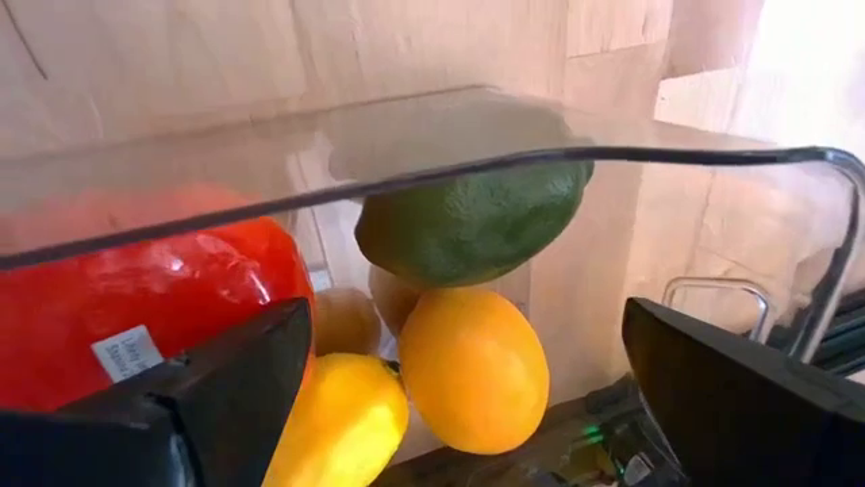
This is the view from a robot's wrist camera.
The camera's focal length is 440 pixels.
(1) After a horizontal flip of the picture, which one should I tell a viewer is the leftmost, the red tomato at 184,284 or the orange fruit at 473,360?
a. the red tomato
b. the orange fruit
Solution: b. the orange fruit
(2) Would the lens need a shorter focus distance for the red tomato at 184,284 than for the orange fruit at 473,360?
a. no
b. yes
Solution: b. yes
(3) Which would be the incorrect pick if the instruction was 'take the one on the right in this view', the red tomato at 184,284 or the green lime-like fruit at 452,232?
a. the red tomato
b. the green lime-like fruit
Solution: a. the red tomato
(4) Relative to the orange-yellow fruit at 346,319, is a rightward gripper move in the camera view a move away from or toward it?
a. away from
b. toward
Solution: a. away from
